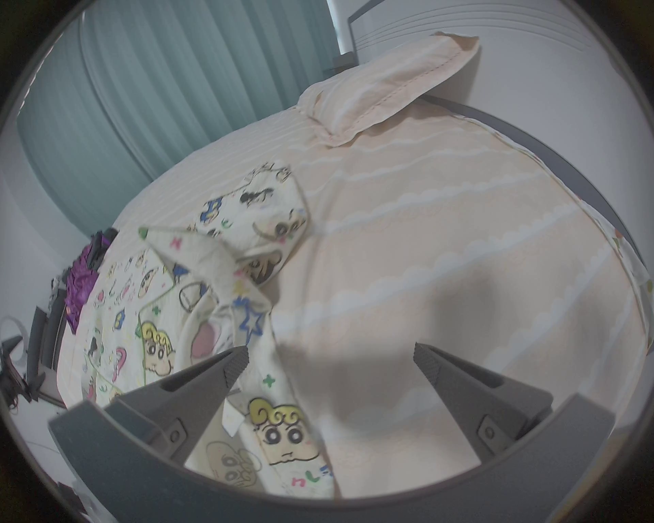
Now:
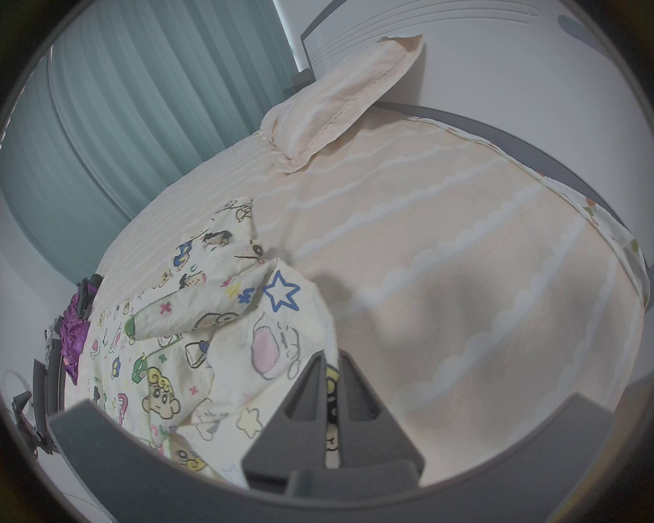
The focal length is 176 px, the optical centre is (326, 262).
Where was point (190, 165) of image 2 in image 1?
[220, 132]
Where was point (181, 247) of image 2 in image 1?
[209, 203]
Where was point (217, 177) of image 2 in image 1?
[251, 144]
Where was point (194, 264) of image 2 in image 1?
[225, 219]
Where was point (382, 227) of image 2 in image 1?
[433, 211]
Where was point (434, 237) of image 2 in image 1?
[483, 230]
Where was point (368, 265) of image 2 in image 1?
[419, 244]
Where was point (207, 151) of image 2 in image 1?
[237, 120]
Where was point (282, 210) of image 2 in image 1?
[325, 180]
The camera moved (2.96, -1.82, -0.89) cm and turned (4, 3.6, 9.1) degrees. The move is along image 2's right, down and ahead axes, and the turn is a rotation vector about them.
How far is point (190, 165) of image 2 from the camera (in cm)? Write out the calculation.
Match in image 1: (220, 132)
Lens distortion: too large to triangulate
Depth by eye ≈ 100.7 cm
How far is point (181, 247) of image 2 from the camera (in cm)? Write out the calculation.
Match in image 1: (209, 203)
Lens distortion: too large to triangulate
Depth by eye ≈ 22.4 cm
